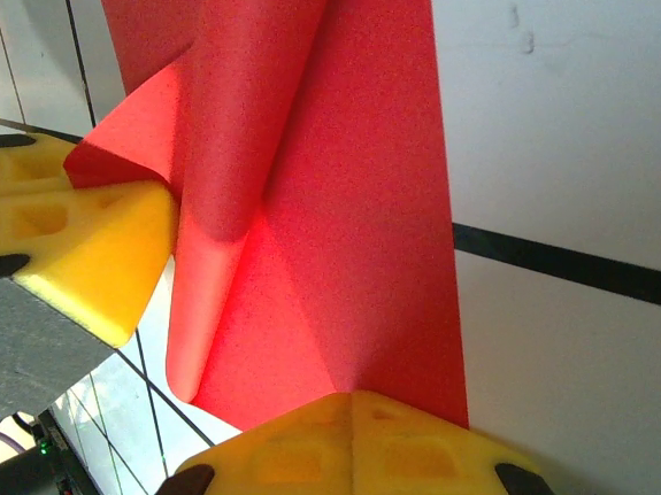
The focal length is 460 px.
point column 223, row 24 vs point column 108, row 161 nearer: point column 223, row 24
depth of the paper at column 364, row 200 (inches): 3.0
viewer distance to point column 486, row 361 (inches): 2.7
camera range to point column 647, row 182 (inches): 1.8
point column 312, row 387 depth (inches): 4.1
